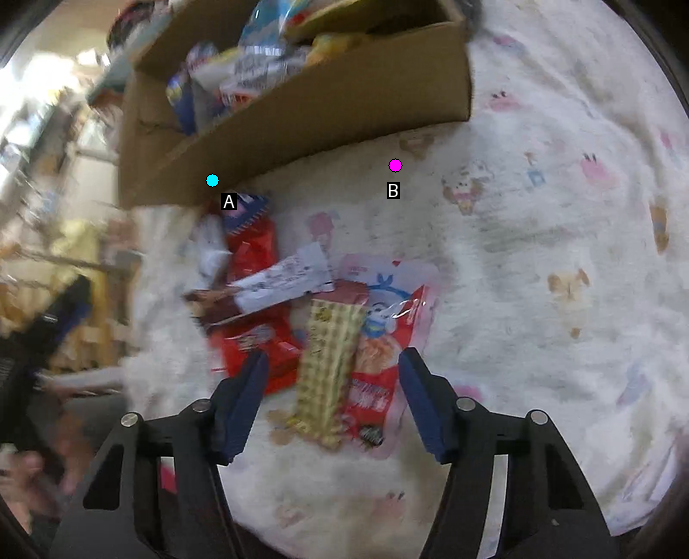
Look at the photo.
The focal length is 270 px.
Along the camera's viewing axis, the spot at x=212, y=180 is seven inches out.
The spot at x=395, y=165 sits five inches from the camera.
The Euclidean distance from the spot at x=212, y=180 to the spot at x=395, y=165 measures six inches.
